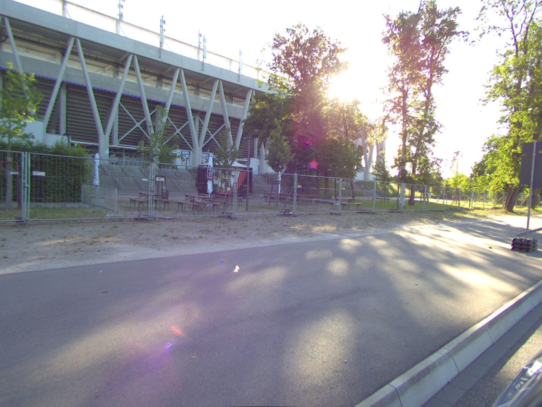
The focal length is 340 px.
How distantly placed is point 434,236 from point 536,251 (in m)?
2.77

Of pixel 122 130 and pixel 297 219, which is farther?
pixel 122 130

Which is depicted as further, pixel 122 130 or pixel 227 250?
pixel 122 130

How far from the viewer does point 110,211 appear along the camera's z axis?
1382cm

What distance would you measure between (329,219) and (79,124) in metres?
62.2

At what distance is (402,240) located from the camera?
1000 cm

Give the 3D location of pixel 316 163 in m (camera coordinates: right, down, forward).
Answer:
(4.98, -4.22, 36.98)

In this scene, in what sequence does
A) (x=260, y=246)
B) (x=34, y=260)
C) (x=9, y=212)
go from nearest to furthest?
(x=34, y=260), (x=260, y=246), (x=9, y=212)

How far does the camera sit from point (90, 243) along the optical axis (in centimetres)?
699

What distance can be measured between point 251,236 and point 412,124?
2721 centimetres

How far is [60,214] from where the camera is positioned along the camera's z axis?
11461mm

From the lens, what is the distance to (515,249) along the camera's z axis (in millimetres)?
9244

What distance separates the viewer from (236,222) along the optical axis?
12.2 meters

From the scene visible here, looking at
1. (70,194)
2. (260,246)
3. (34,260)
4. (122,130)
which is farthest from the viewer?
(122,130)

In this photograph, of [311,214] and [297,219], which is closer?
[297,219]

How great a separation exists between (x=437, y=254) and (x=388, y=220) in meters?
8.24

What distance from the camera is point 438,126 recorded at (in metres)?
29.8

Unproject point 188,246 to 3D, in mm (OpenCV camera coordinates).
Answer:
(-1856, 924, 7487)

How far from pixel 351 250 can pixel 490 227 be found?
1146 centimetres

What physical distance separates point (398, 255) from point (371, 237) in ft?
8.96

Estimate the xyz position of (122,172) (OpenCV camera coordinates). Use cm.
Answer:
(-2074, -416, 4629)

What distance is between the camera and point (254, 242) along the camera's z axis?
8.42 meters

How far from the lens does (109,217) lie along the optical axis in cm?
1170
